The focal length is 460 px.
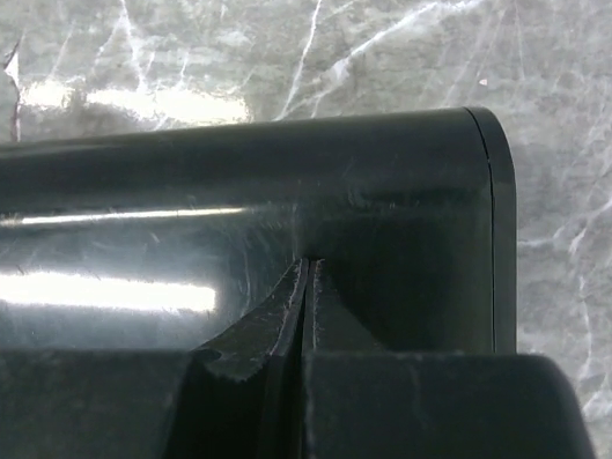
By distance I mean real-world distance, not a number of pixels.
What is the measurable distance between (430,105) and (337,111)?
67 millimetres

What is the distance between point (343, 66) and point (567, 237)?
20.9 cm

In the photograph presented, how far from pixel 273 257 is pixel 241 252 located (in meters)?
0.011

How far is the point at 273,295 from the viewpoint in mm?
112

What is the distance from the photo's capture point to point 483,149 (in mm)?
150

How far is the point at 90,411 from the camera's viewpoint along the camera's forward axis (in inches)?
1.27

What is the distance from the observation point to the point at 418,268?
0.150 meters

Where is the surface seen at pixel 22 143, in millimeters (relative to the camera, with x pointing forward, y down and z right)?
(177, -33, -109)

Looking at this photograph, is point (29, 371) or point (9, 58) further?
point (9, 58)

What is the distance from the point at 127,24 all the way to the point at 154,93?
50 millimetres

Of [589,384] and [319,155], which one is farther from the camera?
[589,384]

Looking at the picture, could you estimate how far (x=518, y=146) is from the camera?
0.320 metres

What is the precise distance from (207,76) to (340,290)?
0.745 feet

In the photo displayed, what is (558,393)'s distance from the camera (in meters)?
0.032

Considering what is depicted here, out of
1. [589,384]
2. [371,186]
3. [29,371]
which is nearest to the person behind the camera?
[29,371]

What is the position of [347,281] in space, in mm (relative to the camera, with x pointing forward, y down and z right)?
(152, 17, 14)

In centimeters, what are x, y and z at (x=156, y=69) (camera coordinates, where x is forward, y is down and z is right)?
(32.2, -11.3, -10.6)

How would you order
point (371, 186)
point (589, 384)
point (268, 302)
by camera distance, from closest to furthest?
point (268, 302) → point (371, 186) → point (589, 384)

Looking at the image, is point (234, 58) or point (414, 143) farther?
point (234, 58)

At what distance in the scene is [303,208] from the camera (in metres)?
0.151

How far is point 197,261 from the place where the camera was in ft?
0.512

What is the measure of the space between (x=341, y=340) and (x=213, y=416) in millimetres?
43

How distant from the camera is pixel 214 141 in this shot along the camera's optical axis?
0.539ft
